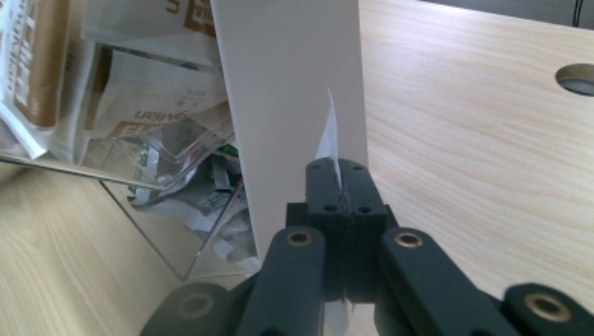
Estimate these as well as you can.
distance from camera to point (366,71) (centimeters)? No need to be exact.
38 cm
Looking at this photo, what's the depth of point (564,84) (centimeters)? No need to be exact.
32 cm
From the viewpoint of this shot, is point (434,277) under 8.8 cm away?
yes
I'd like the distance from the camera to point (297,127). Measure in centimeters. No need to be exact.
17 cm
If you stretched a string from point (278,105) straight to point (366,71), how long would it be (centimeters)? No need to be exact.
25 cm
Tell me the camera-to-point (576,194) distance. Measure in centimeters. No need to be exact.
24 cm
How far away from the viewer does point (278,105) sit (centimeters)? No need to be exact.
16 cm
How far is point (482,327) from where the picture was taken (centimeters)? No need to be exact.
5 cm
